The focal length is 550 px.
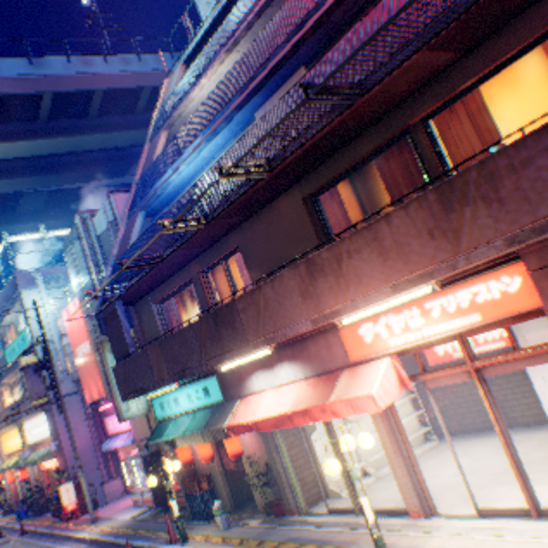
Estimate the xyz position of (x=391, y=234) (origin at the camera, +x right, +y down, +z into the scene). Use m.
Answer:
(1.78, -0.63, 8.95)

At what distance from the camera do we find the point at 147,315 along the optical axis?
1830 cm

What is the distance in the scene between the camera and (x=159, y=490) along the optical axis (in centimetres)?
2139

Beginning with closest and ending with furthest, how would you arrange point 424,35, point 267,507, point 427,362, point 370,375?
point 424,35, point 370,375, point 267,507, point 427,362

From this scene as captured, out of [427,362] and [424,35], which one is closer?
[424,35]

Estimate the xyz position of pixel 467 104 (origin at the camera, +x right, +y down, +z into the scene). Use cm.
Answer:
(311, -280, 950)

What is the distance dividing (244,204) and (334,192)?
2001 millimetres

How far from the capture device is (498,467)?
13183 millimetres

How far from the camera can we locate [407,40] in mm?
8350

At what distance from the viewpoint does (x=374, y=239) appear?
9212 mm

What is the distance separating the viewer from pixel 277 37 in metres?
13.3

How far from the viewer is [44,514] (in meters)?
30.7

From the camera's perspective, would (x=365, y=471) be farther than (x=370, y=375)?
Yes

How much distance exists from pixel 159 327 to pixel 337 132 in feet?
33.1

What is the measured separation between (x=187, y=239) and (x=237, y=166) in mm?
3505

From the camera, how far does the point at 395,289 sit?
29.9 ft

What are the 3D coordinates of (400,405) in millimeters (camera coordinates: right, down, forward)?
(3749, 4021, 17663)

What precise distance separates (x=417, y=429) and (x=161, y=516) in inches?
376

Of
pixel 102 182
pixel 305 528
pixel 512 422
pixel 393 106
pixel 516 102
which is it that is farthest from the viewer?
pixel 102 182

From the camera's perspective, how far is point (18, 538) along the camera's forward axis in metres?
26.6

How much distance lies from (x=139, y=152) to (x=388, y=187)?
3847 centimetres

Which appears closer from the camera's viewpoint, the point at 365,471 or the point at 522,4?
the point at 522,4

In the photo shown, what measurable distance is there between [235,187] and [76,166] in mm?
34980
